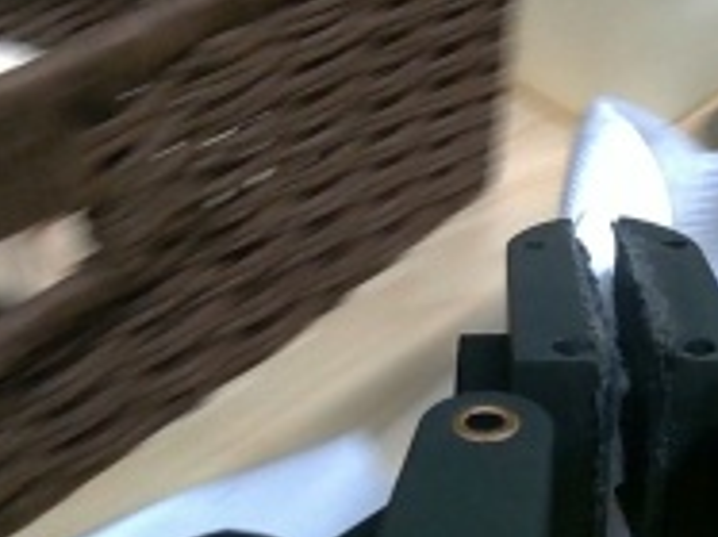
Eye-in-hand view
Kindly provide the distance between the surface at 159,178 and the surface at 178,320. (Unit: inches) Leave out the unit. 1.9
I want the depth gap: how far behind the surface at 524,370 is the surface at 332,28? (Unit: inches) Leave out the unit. 5.0
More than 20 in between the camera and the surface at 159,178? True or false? false
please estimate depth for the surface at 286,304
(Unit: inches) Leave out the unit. 9.7
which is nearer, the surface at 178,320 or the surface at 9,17 surface at 178,320
